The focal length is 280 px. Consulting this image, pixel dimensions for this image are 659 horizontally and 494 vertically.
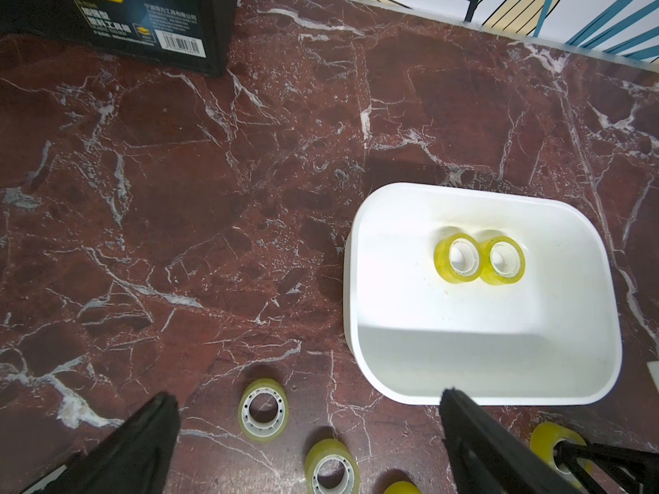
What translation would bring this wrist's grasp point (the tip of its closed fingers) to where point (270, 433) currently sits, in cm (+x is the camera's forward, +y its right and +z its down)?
(13.3, -4.3, 9.6)

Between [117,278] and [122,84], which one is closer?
[117,278]

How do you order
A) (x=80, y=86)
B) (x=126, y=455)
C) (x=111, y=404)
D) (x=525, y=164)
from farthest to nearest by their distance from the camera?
(x=525, y=164) > (x=80, y=86) > (x=111, y=404) > (x=126, y=455)

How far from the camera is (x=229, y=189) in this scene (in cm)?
27.4

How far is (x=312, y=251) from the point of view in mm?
282

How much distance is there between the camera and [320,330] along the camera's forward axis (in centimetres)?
26.9

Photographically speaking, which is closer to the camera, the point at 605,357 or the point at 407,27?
the point at 605,357

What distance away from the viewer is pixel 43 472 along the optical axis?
0.656 ft

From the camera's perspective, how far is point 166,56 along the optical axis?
26.2cm

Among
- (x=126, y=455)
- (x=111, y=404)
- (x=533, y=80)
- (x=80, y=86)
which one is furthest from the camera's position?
(x=533, y=80)

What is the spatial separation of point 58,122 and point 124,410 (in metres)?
0.259

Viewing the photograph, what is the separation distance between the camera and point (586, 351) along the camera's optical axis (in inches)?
10.96

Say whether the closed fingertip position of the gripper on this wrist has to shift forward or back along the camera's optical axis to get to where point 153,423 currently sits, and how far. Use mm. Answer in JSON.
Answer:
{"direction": "back", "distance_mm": 17}

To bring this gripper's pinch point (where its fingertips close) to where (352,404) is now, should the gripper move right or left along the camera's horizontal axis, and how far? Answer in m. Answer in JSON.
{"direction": "right", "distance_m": 0.028}

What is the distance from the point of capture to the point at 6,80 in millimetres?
244

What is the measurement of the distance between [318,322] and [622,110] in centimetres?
51.2

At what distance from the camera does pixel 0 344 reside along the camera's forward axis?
0.680 ft

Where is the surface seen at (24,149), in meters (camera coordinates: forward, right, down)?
(0.237, -0.285, -0.086)

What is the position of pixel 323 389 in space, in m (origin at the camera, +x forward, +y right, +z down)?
(0.261, -0.007, 0.125)

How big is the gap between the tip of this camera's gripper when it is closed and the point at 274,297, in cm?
17.6

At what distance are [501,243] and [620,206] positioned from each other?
21.1 centimetres

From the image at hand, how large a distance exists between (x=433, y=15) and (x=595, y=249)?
1.104 feet

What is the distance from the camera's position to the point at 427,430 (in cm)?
27.6

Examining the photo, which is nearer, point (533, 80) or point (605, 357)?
point (605, 357)

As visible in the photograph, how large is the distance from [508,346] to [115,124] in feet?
1.489

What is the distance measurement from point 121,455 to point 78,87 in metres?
0.342

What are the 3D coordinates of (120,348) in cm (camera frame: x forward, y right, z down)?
(22.7, -18.1, 8.3)
